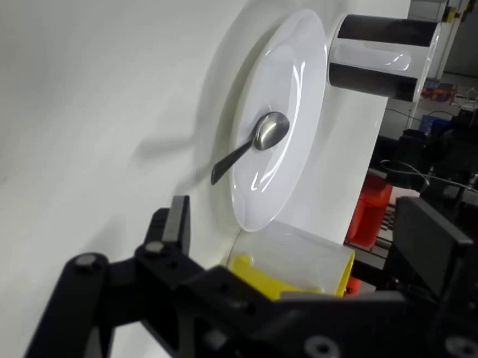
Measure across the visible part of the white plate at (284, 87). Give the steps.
Real span ≈ 18.1 cm
Edge pixels: (245, 229), (308, 9)
Apparent span = √((308 − 245)² + (229 − 9)²) = 229 px
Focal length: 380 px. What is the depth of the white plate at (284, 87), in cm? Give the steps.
Depth = focal length × real span / apparent span = 380 × 18.1 / 229 = 30.0 cm
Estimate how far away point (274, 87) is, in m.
0.31
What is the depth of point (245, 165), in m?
0.30
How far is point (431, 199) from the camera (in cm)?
212.0
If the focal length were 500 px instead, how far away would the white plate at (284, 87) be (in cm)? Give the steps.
Depth = focal length × real span / apparent span = 500 × 18.1 / 229 = 39.5 cm
